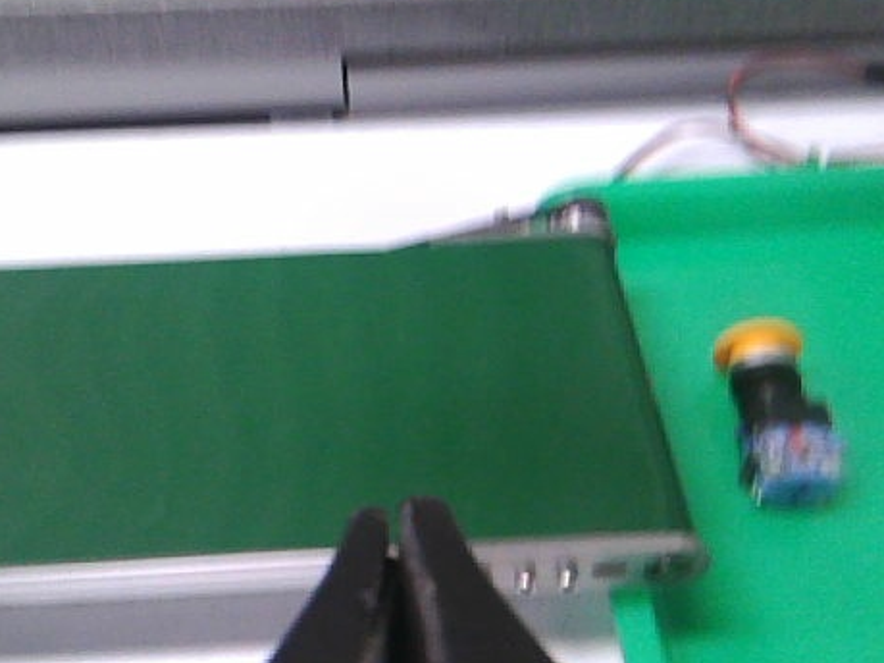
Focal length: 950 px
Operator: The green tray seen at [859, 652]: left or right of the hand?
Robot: right
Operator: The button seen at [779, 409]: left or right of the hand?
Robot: right
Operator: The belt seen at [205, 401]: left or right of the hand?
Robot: left
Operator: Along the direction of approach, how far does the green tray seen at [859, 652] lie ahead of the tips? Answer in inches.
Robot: roughly 7.2 inches
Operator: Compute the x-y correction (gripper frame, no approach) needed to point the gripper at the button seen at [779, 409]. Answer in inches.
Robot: right 5.9 inches, down 3.8 inches
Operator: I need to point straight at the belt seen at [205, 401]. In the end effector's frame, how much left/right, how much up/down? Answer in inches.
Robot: left 2.8 inches, down 3.1 inches
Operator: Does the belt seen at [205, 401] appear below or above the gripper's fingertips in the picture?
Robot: above
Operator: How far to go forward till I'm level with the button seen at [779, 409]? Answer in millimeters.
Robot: roughly 246 millimeters
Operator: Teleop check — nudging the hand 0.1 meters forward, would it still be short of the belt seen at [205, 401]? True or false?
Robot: true
